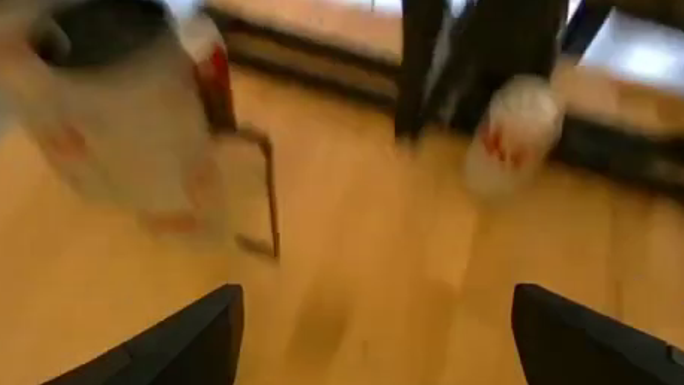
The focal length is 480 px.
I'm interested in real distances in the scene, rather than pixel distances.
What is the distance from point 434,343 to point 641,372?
387 millimetres

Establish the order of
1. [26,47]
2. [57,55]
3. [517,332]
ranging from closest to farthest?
[517,332] → [57,55] → [26,47]

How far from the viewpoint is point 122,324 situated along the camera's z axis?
16.41 inches

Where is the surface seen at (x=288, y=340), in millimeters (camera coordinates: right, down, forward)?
(-48, 132, 423)

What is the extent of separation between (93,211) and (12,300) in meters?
0.11

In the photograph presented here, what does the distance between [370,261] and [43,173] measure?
34.7 cm

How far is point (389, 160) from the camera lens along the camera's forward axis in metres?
0.54

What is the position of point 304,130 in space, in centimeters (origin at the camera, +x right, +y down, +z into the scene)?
(-4.3, -6.9, 54.8)

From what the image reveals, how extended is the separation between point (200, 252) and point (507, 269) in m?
0.30

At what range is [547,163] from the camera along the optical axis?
552 mm

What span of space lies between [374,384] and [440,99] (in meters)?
0.29

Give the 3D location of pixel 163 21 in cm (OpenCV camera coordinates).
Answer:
(-7.3, -7.0, 19.9)

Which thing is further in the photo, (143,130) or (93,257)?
(93,257)

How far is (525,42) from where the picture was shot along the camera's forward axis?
432 millimetres

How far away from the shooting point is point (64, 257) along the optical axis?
1.459 ft

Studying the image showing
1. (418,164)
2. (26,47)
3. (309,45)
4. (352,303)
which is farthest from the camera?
(309,45)

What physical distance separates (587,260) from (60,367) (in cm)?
50.5

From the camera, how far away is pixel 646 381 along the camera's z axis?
65 mm

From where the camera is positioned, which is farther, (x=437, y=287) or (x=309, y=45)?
(x=309, y=45)

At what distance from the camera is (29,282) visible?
1.405 feet

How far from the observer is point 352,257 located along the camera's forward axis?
471 millimetres

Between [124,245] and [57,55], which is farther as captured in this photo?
[124,245]

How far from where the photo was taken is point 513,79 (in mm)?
473
